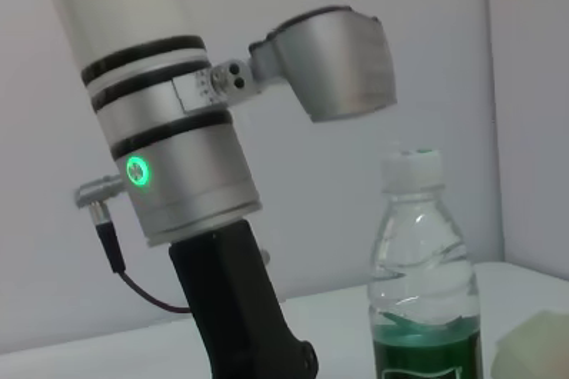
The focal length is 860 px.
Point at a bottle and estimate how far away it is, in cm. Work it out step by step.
Pixel: (426, 311)
Edges: (372, 321), (479, 313)
Apparent size = √((479 − 372)² + (321 − 313)²) = 107 px
Physical size ≈ 5.7 cm
Distance = focal length × physical size ÷ apparent size = 860 × 5.7 ÷ 107 = 45.8 cm
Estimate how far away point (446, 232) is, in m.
0.448
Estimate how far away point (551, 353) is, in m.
0.544
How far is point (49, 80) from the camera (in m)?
0.795
